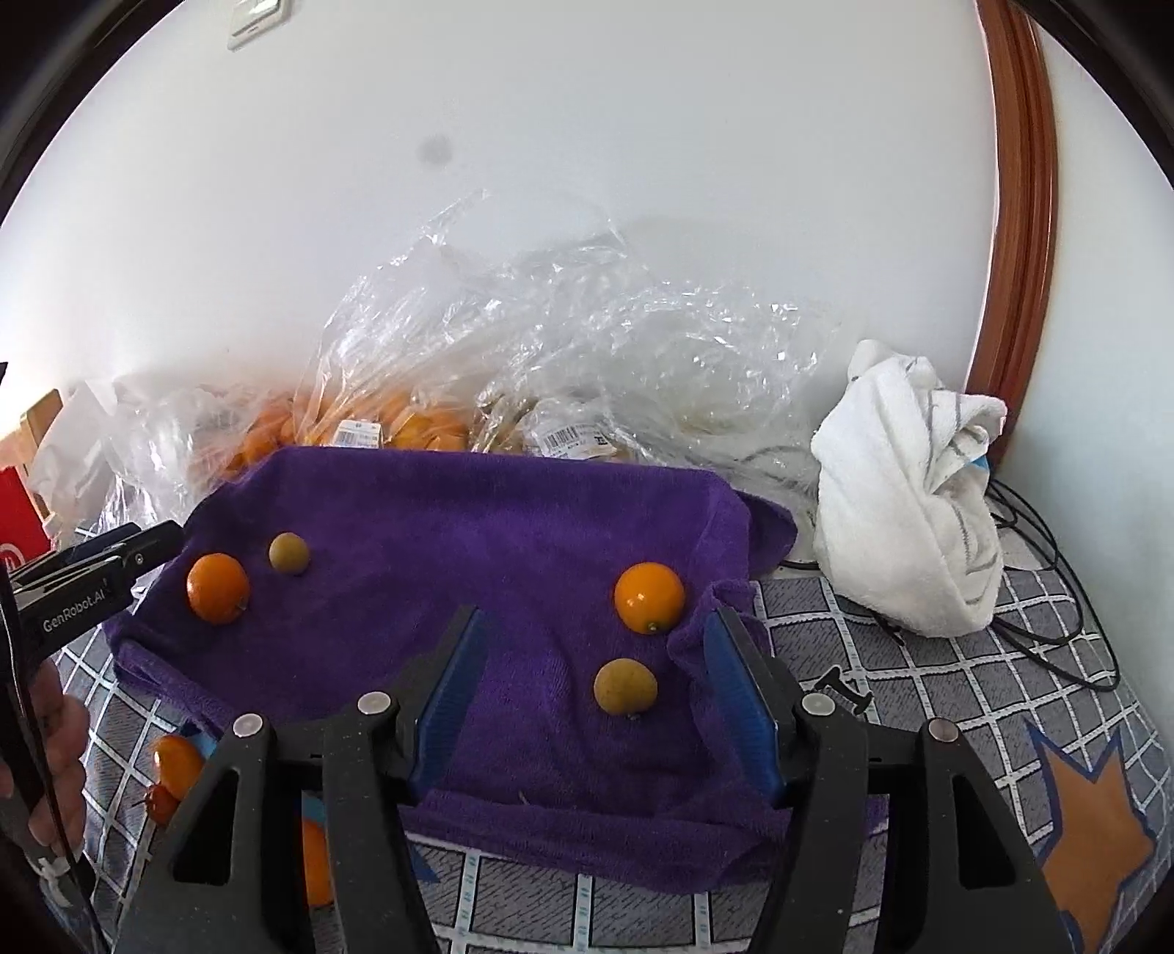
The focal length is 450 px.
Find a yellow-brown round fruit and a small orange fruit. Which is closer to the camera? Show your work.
Yellow-brown round fruit: pixel (625, 684), depth ≈ 17.0 cm
Small orange fruit: pixel (650, 594), depth ≈ 20.2 cm
Comparison: 17.0 < 20.2
Closer to the camera: yellow-brown round fruit
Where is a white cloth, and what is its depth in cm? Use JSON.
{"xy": [907, 538], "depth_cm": 18.8}
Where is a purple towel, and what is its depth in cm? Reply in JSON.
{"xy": [409, 534], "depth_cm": 26.8}
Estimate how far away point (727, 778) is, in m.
0.128
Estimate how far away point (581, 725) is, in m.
0.173
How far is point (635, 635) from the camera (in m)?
0.211
